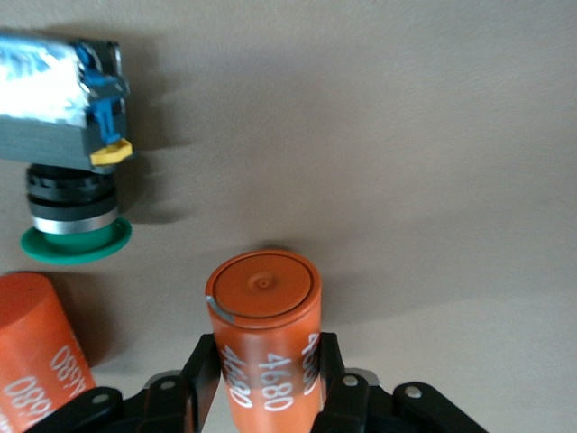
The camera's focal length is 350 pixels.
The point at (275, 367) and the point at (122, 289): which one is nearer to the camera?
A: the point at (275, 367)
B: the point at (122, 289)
A

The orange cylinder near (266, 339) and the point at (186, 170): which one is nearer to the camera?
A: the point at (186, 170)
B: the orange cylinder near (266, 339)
B

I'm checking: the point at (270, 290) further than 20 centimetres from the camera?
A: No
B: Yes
A

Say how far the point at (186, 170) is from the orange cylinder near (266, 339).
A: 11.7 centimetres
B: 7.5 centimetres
B

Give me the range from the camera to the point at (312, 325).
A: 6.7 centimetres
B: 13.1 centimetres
B

